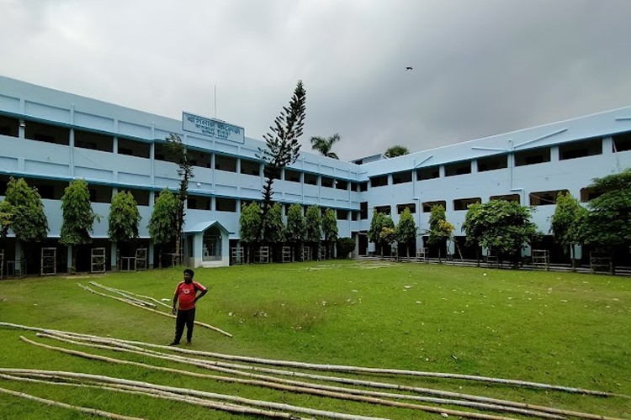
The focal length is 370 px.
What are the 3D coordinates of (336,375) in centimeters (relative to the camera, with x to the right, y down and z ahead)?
(28, 217, 487)

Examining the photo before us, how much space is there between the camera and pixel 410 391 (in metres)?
4.39

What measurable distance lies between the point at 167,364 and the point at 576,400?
5.14 m

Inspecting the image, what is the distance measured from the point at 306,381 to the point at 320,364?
1.79 feet

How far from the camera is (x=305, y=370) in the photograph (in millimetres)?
5023

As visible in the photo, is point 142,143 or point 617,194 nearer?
point 617,194

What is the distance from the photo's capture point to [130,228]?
18.7m

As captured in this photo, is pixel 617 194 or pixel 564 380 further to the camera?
pixel 617 194

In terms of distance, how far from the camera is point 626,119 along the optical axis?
20156 mm

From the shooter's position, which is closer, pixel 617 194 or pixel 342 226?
pixel 617 194

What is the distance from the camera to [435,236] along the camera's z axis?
26438 millimetres

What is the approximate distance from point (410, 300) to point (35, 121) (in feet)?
61.6

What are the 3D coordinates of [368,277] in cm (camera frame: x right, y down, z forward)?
(212, 272, 1490)

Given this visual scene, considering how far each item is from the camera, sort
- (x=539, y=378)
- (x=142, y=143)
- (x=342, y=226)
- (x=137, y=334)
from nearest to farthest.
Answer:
(x=539, y=378) → (x=137, y=334) → (x=142, y=143) → (x=342, y=226)

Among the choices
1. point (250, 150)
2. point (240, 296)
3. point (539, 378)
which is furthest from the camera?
point (250, 150)

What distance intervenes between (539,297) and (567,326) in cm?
350

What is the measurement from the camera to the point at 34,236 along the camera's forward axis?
1578cm

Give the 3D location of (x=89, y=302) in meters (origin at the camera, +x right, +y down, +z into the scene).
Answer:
(-5.85, 2.41, 9.59)

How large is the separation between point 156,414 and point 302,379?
170cm

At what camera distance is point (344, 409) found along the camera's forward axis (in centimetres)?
388

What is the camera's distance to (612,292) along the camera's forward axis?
11523 millimetres

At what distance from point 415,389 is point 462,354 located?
1.67m

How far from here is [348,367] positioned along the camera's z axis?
498 cm
